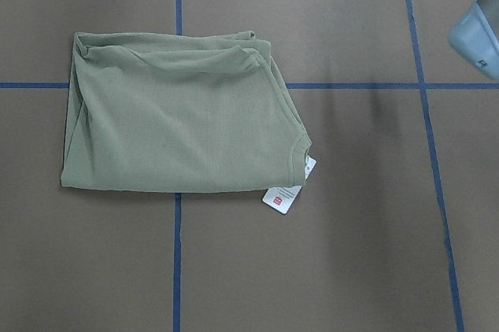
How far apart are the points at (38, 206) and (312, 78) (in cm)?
48.1
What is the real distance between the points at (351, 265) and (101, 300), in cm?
36.3
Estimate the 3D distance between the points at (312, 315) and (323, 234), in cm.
11.8
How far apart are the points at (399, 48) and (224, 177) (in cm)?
38.6
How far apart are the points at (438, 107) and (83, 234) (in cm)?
59.7
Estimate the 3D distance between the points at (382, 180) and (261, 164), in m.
0.194
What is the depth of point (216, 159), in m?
0.831
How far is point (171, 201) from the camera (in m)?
0.827
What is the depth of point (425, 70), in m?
0.909
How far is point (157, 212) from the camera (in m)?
0.825
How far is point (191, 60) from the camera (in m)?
0.867
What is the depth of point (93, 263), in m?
0.795
